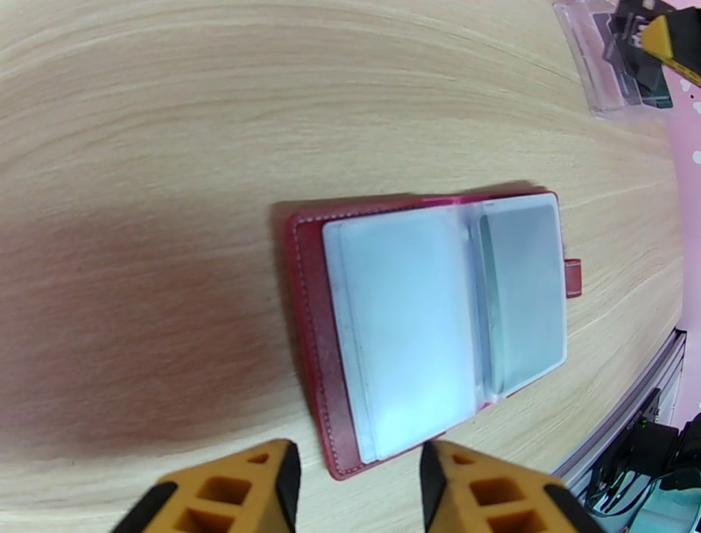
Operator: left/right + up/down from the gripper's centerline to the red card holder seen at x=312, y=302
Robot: Left 0.6 inches and up 0.8 inches
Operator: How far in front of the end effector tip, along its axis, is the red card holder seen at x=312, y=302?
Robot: Around 1.8 inches
